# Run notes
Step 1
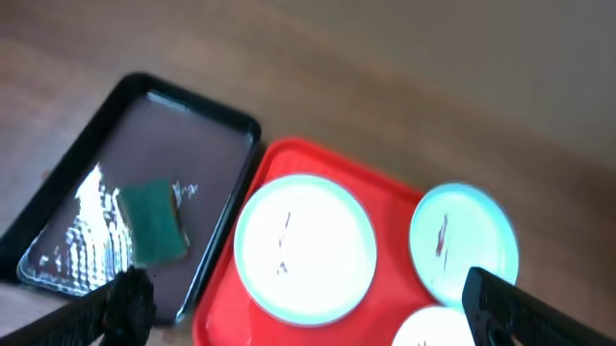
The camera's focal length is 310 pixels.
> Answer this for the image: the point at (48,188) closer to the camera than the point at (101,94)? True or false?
True
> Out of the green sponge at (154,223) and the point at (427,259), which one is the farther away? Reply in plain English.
The point at (427,259), it's more distant.
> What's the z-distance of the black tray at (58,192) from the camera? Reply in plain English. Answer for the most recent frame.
That's 34.0 cm.
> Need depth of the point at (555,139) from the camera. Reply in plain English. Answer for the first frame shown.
65.6 cm or so.
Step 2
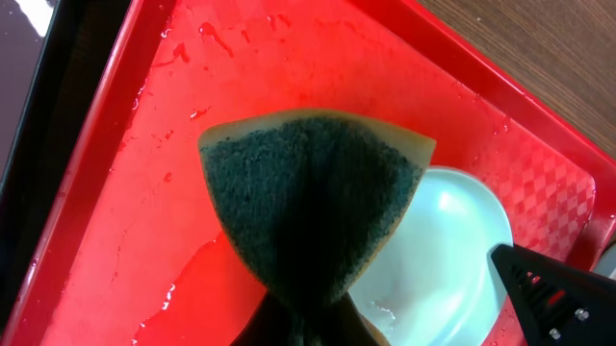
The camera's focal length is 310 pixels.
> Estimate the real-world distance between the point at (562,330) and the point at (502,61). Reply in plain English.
About 18.4 cm apart.
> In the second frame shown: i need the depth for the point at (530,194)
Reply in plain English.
Its depth is about 26.1 cm.
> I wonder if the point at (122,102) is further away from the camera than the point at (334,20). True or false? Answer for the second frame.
False
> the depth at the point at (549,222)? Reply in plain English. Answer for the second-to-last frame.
About 56.3 cm.
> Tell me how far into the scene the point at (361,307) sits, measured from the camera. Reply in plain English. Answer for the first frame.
Depth: 40.1 cm.
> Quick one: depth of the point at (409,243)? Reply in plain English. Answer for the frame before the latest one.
It's 43.2 cm away.
